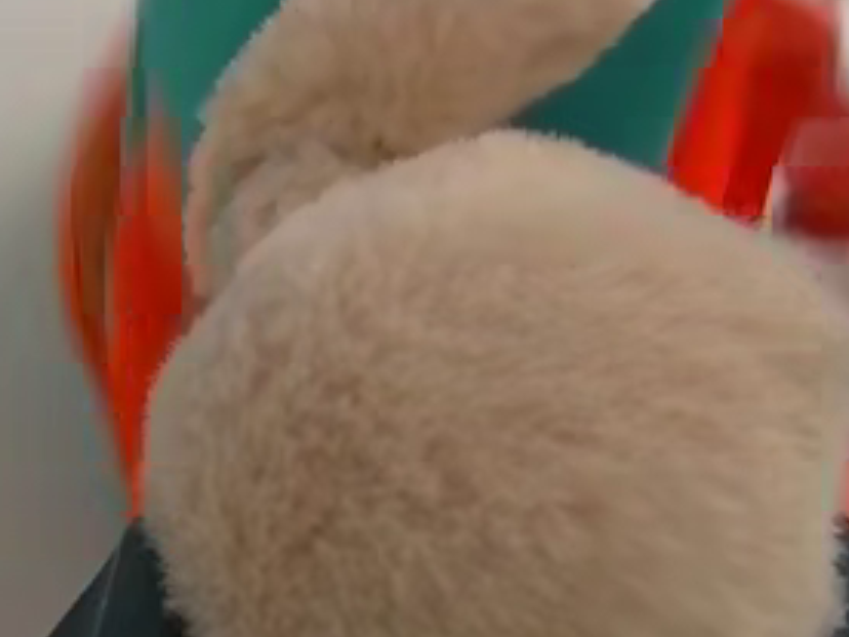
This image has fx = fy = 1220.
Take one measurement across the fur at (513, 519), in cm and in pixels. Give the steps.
Real span ≈ 3.9 cm
Edge pixels: (147, 470), (836, 563)
Apparent span = √((836 - 147)² + (563 - 470)²) = 695 px
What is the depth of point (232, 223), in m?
0.09
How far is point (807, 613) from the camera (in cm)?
6.3
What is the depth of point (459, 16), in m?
0.09
